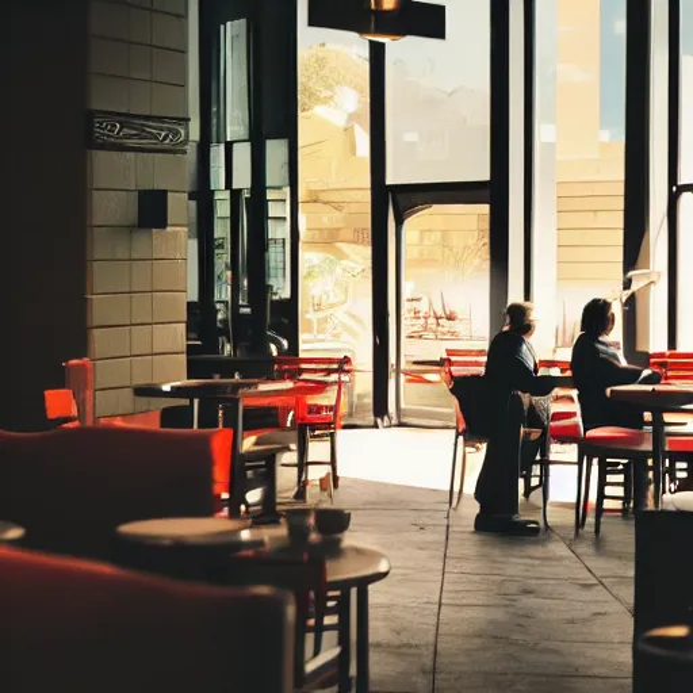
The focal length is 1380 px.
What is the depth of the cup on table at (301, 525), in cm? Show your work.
Edges: (299, 507), (299, 543)
True size: about 8.6 cm
Size in the image = 543 - 507 = 36 px
Depth = focal length * true size / size in the image = 1380 * 8.6 / 36 = 329.7 cm
